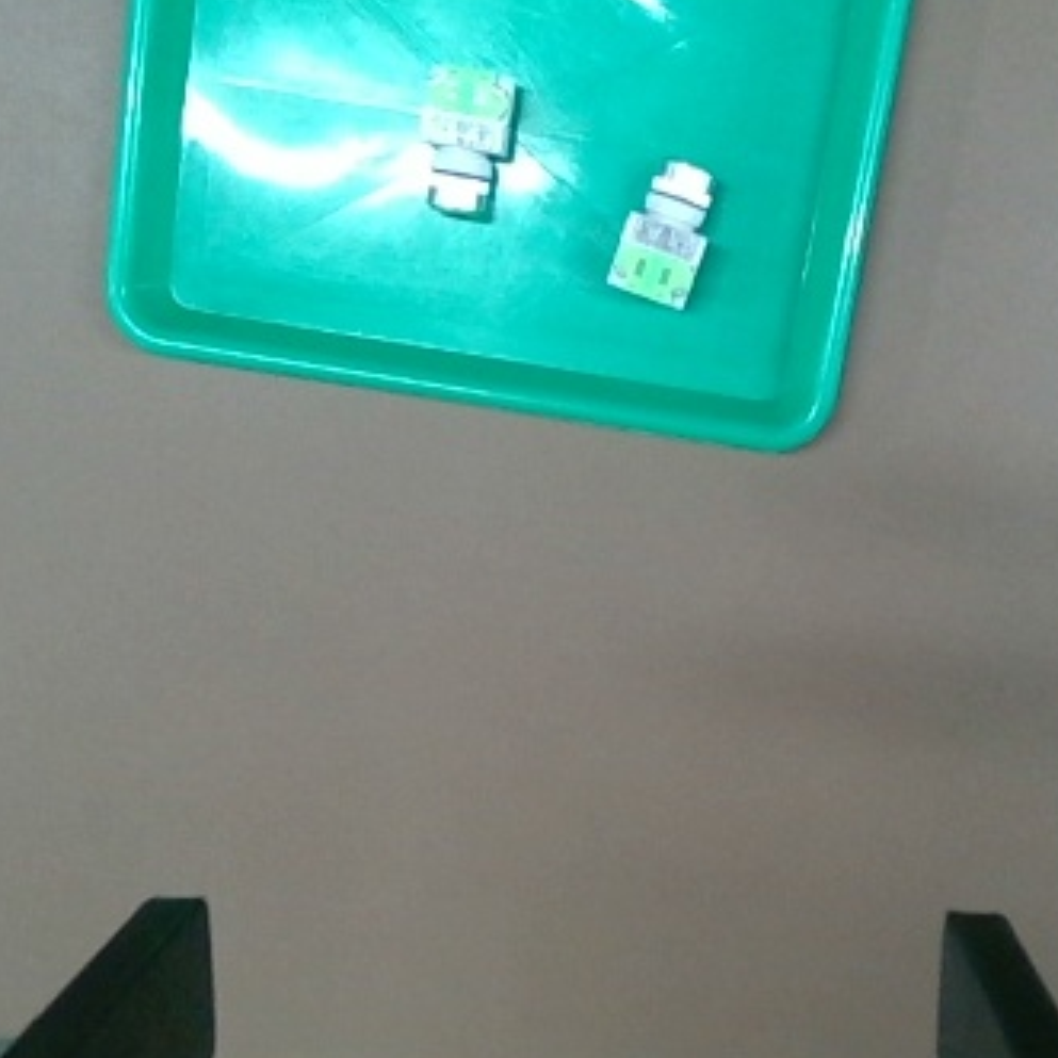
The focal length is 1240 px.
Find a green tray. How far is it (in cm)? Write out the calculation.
Position in the image: (330, 52)
Endpoints: (128, 49), (875, 174)
Span in the image = √((875 − 128)² + (174 − 49)²) = 757 px
Actual span ≈ 33.5 cm
Distance from the camera = focal length × actual span / span in the image = 1240 × 33.5 / 757 = 54.9 cm
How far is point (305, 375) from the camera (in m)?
0.568
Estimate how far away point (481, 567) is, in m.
0.610
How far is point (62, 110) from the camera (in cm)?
56.5
